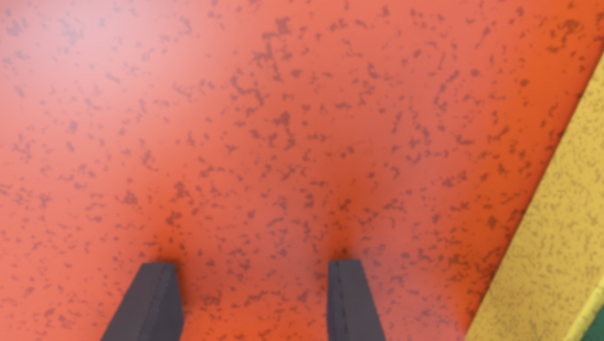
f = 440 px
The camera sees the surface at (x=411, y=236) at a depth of 110 millimetres.
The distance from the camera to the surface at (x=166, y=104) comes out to 91 millimetres.
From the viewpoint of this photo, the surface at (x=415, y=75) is 90 millimetres away.
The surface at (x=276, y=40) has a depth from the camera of 85 millimetres.
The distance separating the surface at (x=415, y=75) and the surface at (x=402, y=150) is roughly 17 millimetres.
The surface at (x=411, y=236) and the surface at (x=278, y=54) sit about 56 millimetres from each other.
